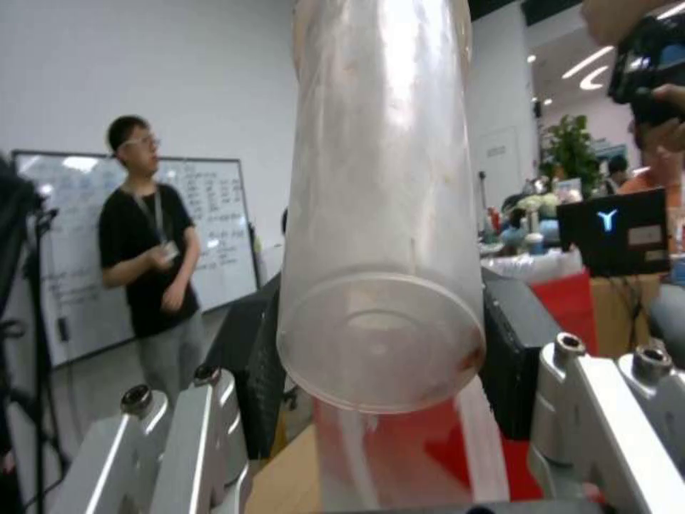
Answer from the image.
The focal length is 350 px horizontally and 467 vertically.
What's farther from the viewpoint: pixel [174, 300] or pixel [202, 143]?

Pixel [202, 143].

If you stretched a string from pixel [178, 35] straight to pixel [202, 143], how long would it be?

0.6 meters.

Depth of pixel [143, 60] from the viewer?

2.5 meters.

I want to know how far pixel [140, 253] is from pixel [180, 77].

1.3 meters.

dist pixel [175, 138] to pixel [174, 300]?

1.1 meters.

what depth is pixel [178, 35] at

2.7 meters.

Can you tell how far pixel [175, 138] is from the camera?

2.6 meters.

